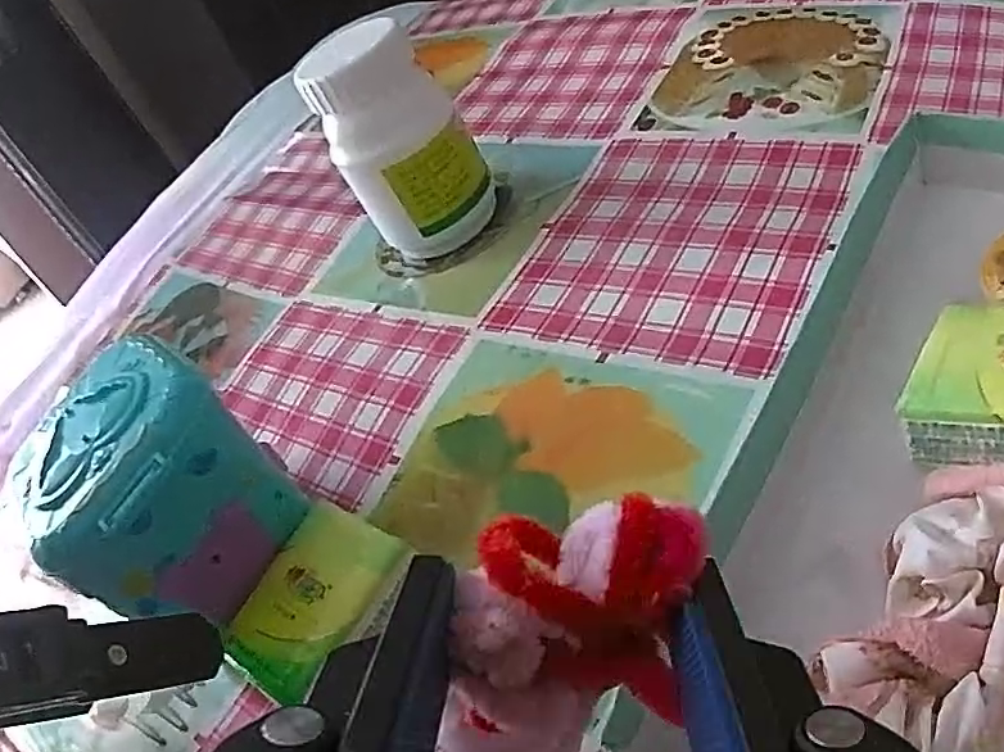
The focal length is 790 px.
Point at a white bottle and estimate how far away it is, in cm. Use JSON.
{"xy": [399, 140], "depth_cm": 30.9}
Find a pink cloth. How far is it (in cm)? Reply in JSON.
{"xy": [985, 662], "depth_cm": 13.7}
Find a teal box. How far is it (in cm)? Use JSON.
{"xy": [150, 499], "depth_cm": 20.2}
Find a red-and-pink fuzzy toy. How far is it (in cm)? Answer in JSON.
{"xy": [556, 621], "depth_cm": 11.2}
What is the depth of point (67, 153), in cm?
68.5
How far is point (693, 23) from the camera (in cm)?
40.2
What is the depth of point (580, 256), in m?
0.315
